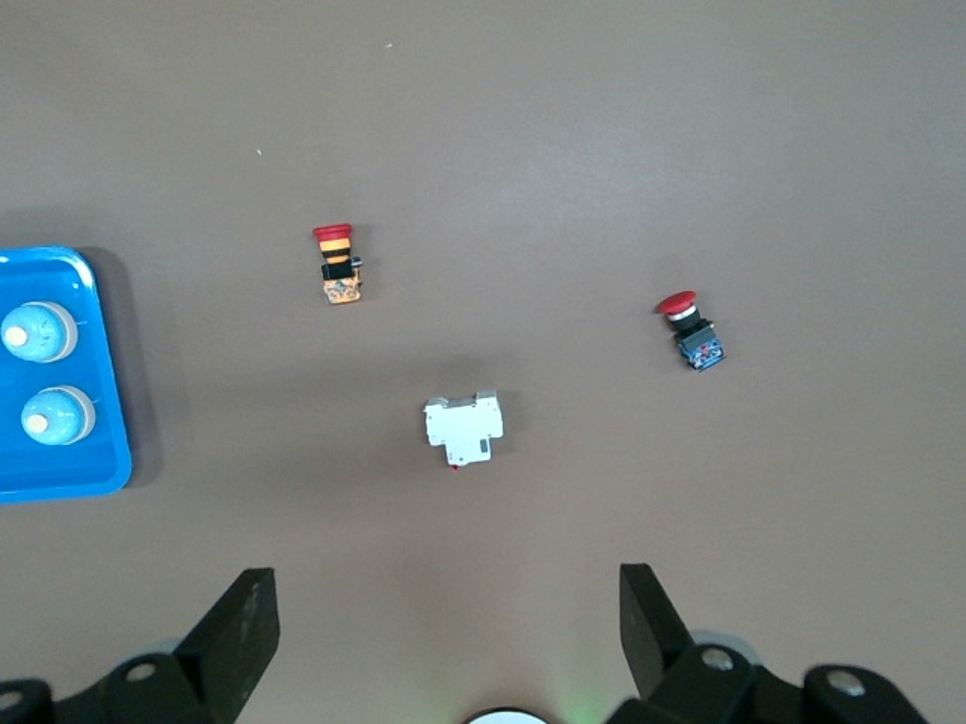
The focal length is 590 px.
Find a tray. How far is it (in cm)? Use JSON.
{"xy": [106, 377], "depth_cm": 59.8}
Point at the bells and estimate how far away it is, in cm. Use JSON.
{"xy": [36, 332], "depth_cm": 58.3}
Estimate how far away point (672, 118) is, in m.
0.58
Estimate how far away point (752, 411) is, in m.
0.63
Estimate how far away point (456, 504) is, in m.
0.65
